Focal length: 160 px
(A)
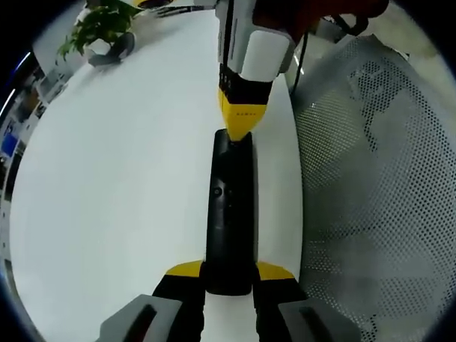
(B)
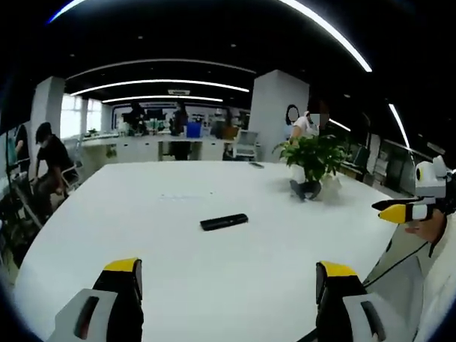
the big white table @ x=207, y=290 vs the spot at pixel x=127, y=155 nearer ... the big white table @ x=207, y=290
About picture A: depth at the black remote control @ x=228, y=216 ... 12 cm
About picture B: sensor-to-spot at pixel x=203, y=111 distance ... 484 cm
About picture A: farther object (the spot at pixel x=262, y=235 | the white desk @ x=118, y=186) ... the white desk @ x=118, y=186
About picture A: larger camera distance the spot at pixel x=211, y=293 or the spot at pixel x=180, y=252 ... the spot at pixel x=180, y=252
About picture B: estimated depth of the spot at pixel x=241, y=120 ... 482 cm
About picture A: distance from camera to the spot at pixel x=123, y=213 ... 14 cm
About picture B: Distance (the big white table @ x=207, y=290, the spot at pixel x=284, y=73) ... 321 cm
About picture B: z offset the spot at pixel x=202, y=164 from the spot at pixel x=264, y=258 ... 76 cm
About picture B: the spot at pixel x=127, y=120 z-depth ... 379 cm
